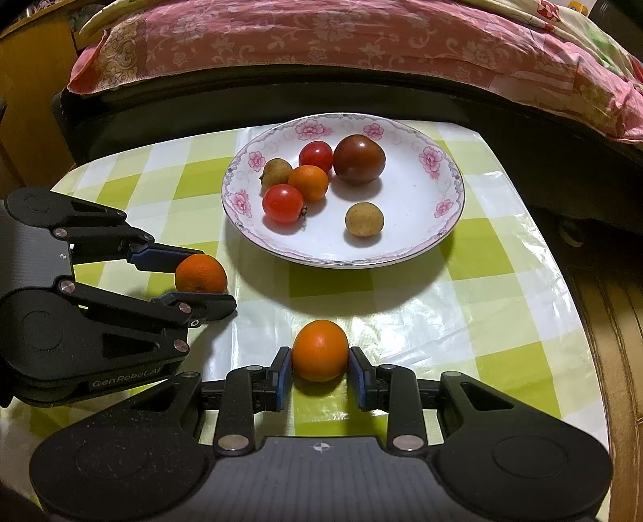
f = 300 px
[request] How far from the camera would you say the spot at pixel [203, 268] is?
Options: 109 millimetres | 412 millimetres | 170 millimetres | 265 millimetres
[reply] 170 millimetres
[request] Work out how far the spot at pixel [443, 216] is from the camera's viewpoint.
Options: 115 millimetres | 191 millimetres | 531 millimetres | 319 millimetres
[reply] 191 millimetres
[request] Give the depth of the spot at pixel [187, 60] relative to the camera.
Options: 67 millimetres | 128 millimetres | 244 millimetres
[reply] 244 millimetres
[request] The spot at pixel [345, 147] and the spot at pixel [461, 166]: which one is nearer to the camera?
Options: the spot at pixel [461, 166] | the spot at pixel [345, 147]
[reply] the spot at pixel [345, 147]
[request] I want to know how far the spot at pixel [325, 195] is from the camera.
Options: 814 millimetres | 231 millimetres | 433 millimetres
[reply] 231 millimetres
